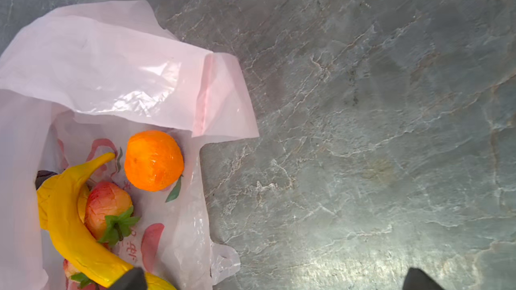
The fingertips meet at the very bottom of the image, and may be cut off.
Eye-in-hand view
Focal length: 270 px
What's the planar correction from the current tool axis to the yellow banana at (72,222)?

Aligning the claw with the yellow banana at (72,222) in the gripper's own frame takes 21.1 cm to the left and 11.8 cm down.

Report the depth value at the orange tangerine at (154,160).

Roughly 26.3 cm.

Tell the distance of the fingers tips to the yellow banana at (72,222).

About 28.4 cm straight-line.

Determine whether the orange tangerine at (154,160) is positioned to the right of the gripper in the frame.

No

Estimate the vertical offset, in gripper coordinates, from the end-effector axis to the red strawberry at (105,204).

The TCP, moving up or down in the gripper's own frame to center on the red strawberry at (105,204), needs to go 11.2 cm down.

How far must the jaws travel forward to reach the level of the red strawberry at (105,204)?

About 17.0 cm.

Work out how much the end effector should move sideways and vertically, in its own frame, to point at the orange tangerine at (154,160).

Move 11.7 cm to the left and 5.3 cm down.

